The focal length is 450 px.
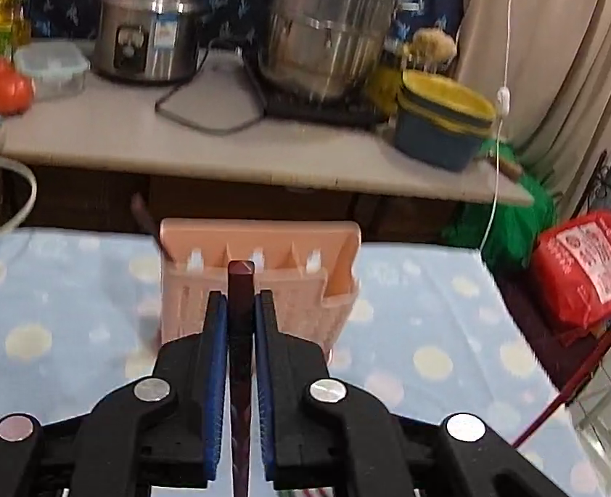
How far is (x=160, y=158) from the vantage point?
2.199 ft

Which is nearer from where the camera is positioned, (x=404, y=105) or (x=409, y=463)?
(x=409, y=463)

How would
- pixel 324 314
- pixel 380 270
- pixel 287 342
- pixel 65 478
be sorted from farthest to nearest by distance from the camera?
pixel 380 270 → pixel 324 314 → pixel 287 342 → pixel 65 478

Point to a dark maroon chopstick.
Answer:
(241, 413)

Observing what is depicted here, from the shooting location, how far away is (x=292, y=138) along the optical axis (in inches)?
32.98

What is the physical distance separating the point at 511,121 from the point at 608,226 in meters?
0.457

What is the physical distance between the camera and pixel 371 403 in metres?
0.080

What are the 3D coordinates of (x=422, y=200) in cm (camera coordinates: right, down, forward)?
(26.8, -10.2, 99.0)

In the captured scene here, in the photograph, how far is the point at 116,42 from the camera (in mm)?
783

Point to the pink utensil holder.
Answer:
[265, 280]

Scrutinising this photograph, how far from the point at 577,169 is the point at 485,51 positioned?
1.671 ft

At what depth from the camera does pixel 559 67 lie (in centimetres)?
112.1

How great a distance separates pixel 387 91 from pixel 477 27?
34.7 cm

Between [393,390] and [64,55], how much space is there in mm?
859

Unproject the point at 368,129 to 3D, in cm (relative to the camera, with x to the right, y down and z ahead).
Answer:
(14.5, -26.1, 97.2)

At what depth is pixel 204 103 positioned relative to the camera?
2.868 ft

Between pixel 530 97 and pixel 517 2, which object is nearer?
pixel 517 2

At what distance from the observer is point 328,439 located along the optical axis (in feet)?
0.250

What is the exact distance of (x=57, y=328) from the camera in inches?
16.48
